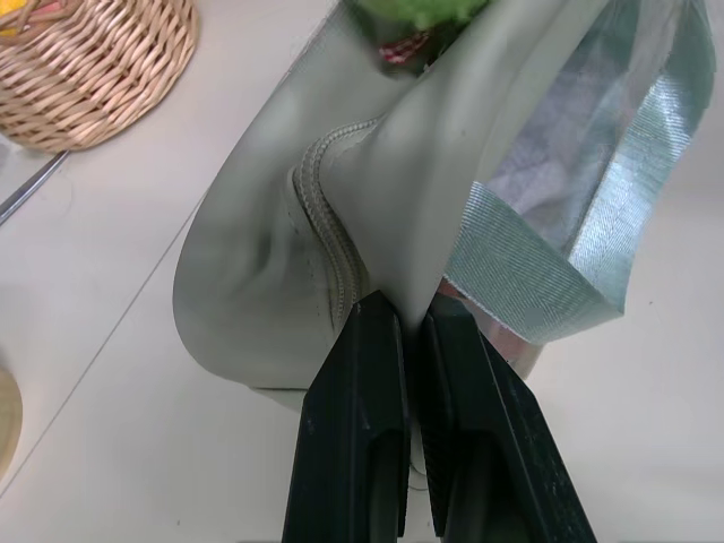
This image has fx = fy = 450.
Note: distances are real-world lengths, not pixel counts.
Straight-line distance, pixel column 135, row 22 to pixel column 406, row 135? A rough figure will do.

Looks like 14 inches.

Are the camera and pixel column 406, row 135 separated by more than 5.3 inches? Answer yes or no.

no

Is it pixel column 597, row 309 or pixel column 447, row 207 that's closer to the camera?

Pixel column 447, row 207, it seems.

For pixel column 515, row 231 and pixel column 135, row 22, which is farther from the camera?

Pixel column 135, row 22.

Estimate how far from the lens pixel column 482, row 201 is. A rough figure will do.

Pixel column 482, row 201 sits about 4 inches away.

